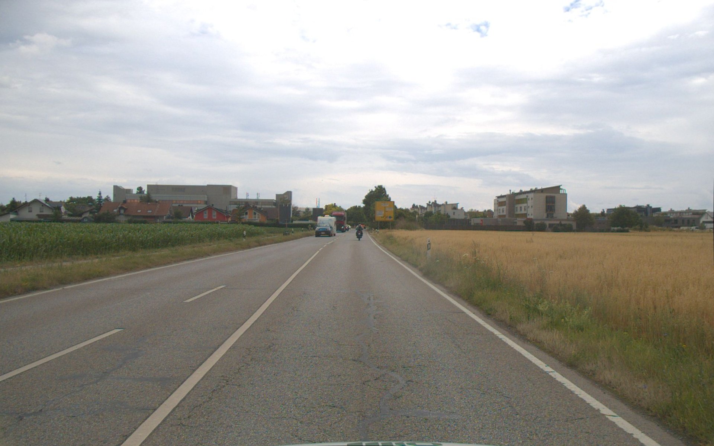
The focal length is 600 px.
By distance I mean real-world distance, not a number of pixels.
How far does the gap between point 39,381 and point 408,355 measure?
155 inches

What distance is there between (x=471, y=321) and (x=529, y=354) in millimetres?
2488

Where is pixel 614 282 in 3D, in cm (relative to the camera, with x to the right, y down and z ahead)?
(419, 100, 1000)

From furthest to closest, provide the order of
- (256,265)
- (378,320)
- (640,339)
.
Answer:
(256,265) > (378,320) > (640,339)

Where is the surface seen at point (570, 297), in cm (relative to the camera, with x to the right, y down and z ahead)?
(358, 129, 1036)

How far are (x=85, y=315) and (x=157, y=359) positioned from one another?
13.6ft

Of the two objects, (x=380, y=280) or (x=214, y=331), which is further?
(x=380, y=280)

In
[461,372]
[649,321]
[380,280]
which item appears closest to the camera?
[461,372]

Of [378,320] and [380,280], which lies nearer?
[378,320]

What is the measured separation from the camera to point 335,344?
7.75 m

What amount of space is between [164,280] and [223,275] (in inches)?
76.8

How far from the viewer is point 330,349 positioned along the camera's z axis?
7.44 meters

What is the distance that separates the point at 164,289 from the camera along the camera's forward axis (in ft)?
45.9

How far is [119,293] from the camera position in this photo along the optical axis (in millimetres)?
13140

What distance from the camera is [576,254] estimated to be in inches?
604

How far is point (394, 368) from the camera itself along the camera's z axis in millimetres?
6539

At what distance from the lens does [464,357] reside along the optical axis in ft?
23.1

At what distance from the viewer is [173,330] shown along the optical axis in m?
8.47

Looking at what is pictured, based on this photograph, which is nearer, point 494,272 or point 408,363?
point 408,363

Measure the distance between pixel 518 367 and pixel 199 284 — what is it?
10370 mm

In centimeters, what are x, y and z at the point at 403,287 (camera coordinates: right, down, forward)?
(102, 164, 1522)

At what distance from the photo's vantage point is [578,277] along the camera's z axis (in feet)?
36.7

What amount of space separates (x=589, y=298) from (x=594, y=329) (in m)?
1.69
